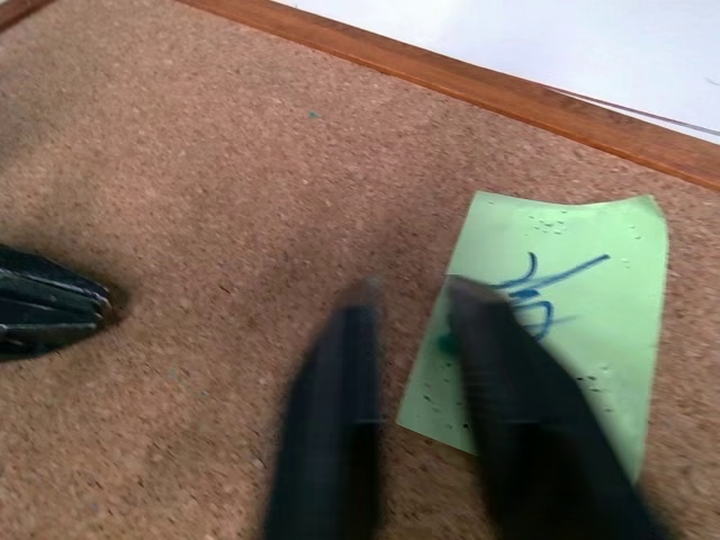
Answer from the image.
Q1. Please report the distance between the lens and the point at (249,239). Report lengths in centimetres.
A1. 13.7

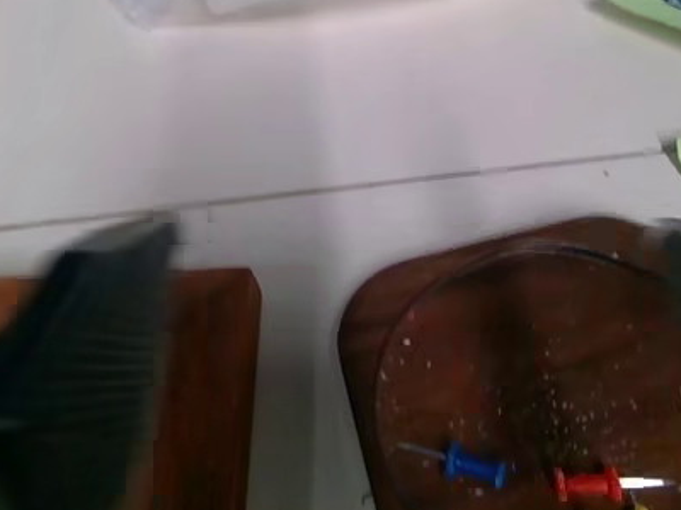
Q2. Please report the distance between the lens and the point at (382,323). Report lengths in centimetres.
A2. 17.2

